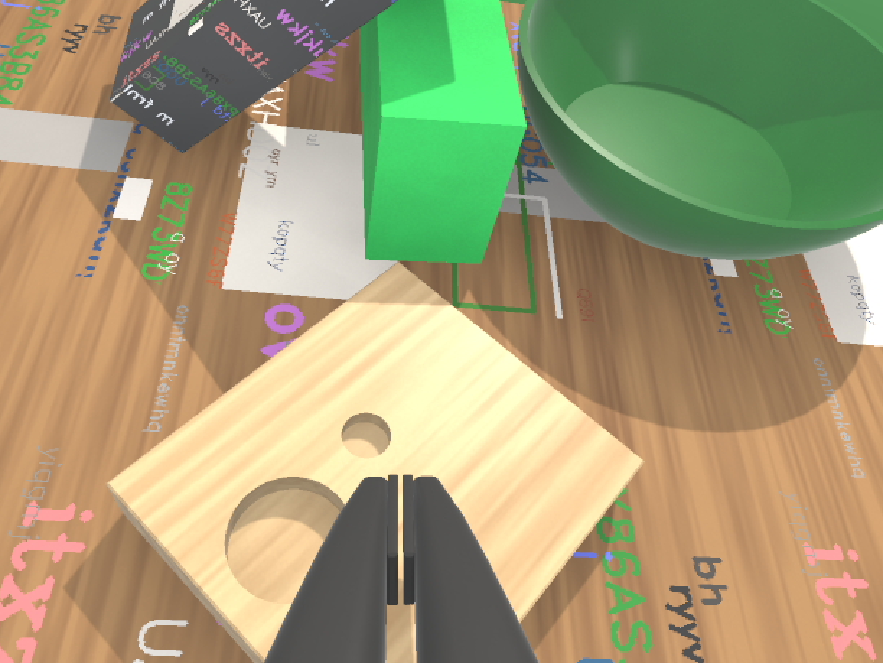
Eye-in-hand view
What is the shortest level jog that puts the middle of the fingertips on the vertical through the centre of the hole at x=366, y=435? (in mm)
20 mm

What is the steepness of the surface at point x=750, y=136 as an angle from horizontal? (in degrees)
1°

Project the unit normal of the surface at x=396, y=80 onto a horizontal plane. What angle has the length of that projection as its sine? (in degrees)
0°

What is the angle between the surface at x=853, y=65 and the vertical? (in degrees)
17°

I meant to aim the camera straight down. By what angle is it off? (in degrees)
35°

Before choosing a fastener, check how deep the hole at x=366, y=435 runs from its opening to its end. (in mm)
5 mm

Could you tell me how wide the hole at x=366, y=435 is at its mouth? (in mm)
11 mm

